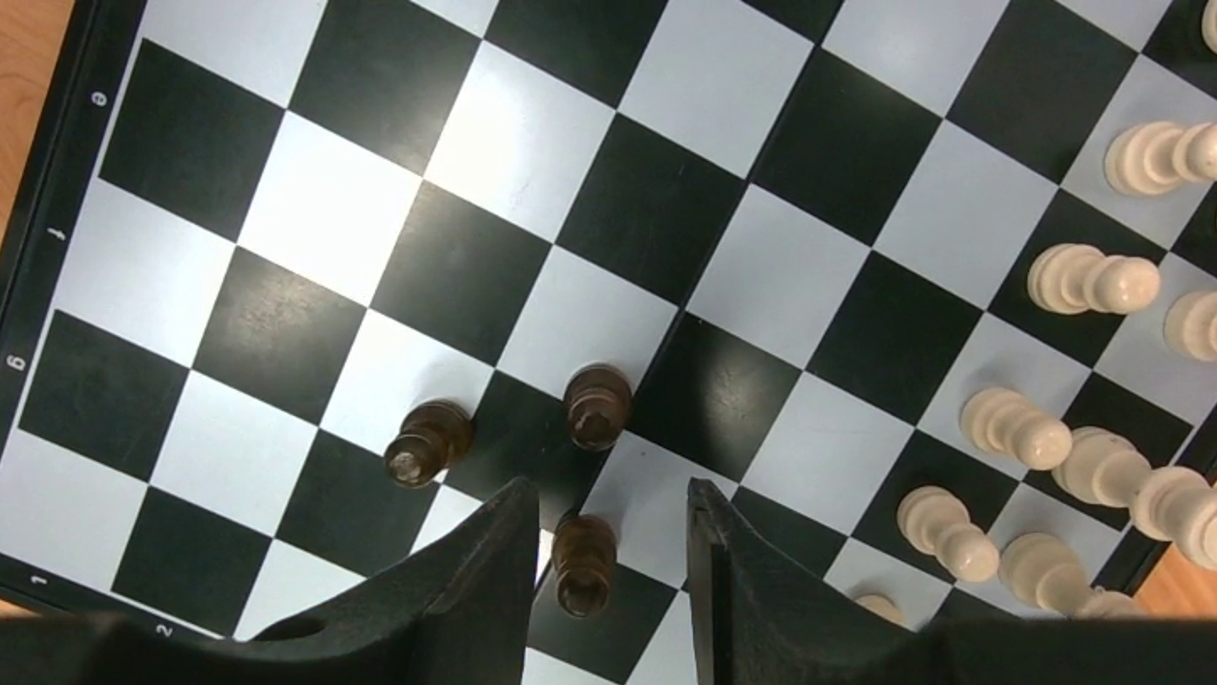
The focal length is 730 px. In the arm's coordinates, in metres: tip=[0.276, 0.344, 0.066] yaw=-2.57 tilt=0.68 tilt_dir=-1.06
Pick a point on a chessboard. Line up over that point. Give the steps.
Chessboard: at (381, 203)
Where the gripper would land: (611, 462)
Offset right in the image ≈ -0.050 m
Offset up in the image ≈ 0.059 m
Image right, in the arm's axes = (cos(yaw), sin(yaw)) = (cos(-2.57), sin(-2.57)) = (-0.841, -0.541)
Image up, in the arm's axes = (-sin(yaw), cos(yaw)) = (0.541, -0.841)
Move = offset right × image right + offset up × image up = -0.050 × (-0.841, -0.541) + 0.059 × (0.541, -0.841) = (0.074, -0.023) m
Goal = tip + move = (0.276, 0.344) + (0.074, -0.023) = (0.350, 0.321) m
Length of the move = √(0.074² + (-0.023)²) = 0.077 m
Lined up before the move (within 0.02 m)? 0.077 ≥ 0.02, so no
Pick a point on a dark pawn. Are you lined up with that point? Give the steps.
Dark pawn: at (430, 443)
Where the gripper would land: (611, 462)
Offset right in the image ≈ -0.038 m
Offset up in the image ≈ 0.010 m
Image right, in the arm's axes = (cos(yaw), sin(yaw)) = (cos(-2.57), sin(-2.57)) = (-0.841, -0.541)
Image up, in the arm's axes = (-sin(yaw), cos(yaw)) = (0.541, -0.841)
Move = offset right × image right + offset up × image up = -0.038 × (-0.841, -0.541) + 0.010 × (0.541, -0.841) = (0.037, 0.012) m
Goal = tip + move = (0.276, 0.344) + (0.037, 0.012) = (0.313, 0.356) m
Length of the move = √(0.037² + 0.012²) = 0.039 m
Lined up (within 0.02 m)? 0.039 ≥ 0.02, so no
